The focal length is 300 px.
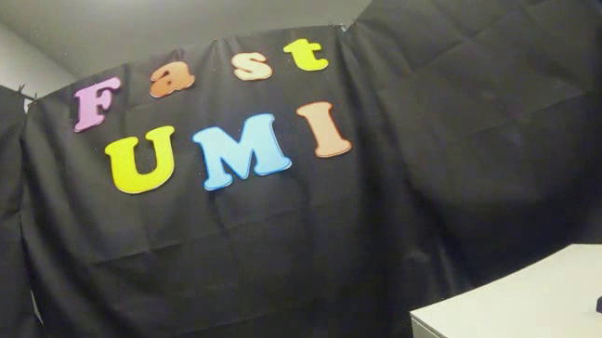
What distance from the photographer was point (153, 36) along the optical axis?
85.29 inches

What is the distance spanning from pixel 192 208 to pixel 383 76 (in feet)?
3.500

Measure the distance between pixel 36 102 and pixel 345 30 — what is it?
1.703 m

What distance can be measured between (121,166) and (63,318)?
31.11 inches

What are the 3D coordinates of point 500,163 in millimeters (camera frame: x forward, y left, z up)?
(885, -674, 68)

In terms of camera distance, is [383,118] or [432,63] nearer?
[432,63]

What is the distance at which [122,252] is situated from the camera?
39.21 inches

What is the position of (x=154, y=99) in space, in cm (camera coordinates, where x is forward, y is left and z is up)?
(125.6, 63.9, 39.8)

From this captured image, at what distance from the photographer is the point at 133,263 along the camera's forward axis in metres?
0.992

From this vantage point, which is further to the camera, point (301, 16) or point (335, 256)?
point (301, 16)

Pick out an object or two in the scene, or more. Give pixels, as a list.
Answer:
- white cabinet (551,314)

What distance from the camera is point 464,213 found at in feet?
3.273

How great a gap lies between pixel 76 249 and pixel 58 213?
0.650 feet

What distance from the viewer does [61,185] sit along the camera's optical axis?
3.350ft

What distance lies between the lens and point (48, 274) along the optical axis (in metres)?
0.863

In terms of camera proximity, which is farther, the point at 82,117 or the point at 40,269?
the point at 82,117

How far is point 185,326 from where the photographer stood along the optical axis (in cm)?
95.3

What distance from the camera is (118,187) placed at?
1.086m
